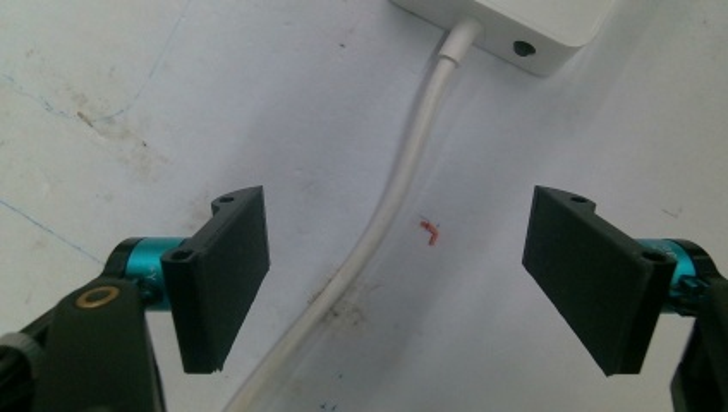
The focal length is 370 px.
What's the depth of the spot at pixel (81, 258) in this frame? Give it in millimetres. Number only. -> 178
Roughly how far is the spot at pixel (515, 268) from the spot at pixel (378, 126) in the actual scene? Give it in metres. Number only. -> 0.087
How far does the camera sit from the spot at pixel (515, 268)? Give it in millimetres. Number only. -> 161
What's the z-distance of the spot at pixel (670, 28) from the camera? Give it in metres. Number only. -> 0.159
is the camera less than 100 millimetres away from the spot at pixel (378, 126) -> No
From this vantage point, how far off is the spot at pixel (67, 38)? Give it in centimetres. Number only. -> 18.2
